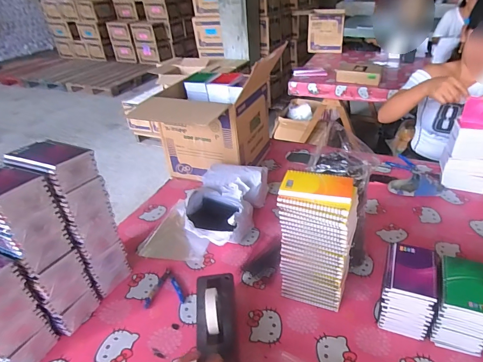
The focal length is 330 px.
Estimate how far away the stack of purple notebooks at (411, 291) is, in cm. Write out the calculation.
Edges: (418, 246), (401, 335)
Physical size ≈ 19.0 cm
Size in pixels = √((418 - 401)² + (335 - 246)²) = 91 px
Depth = focal length × physical size / size in pixels = 330 × 19.0 / 91 = 68.9 cm
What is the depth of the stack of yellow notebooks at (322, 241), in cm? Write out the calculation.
Edges: (323, 173), (306, 303)
Physical size ≈ 27.9 cm
Size in pixels = √((323 - 306)² + (303 - 173)²) = 131 px
Depth = focal length × physical size / size in pixels = 330 × 27.9 / 131 = 70.3 cm
